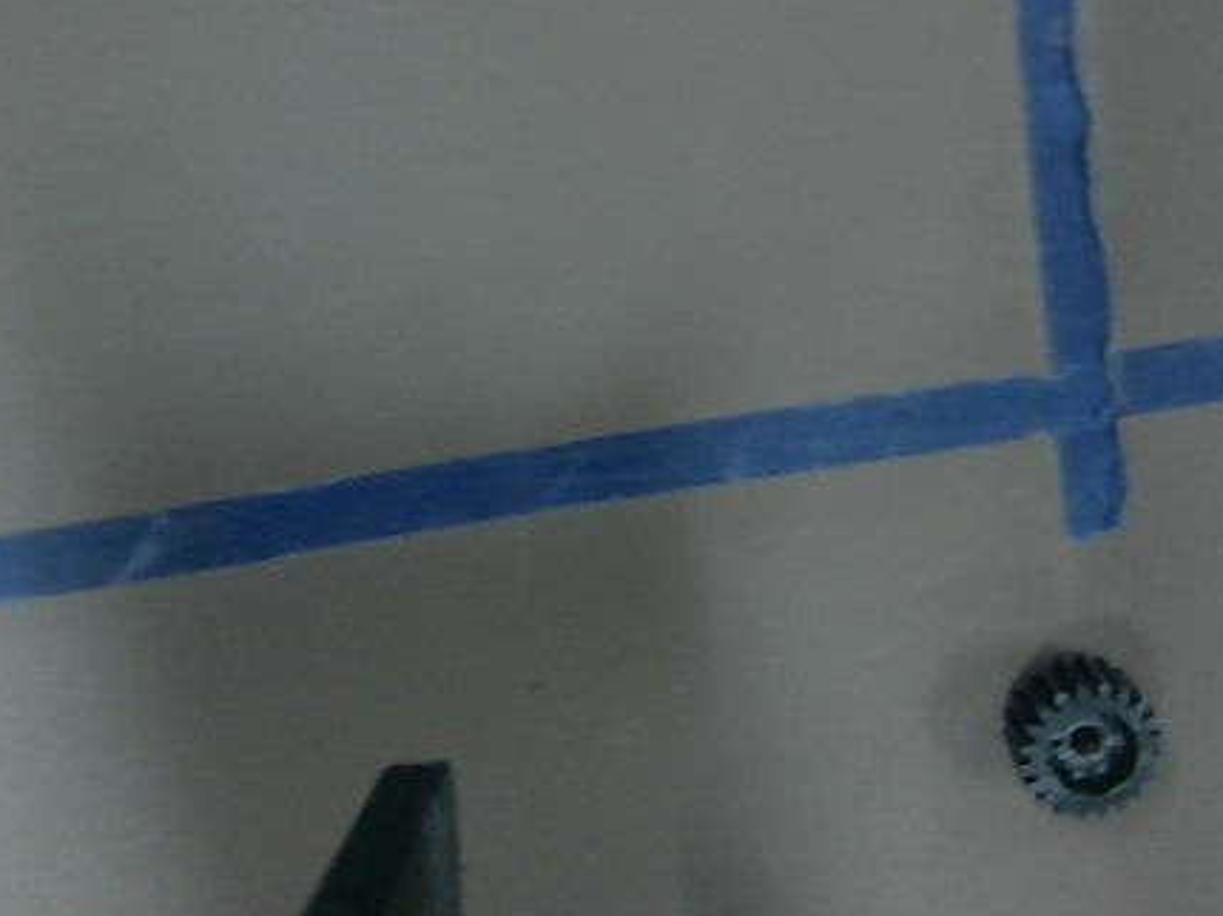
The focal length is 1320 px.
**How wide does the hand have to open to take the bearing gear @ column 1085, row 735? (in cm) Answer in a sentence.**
I'd say 2.2 cm.

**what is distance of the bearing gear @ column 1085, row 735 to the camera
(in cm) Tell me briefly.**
Maybe 19.8 cm.

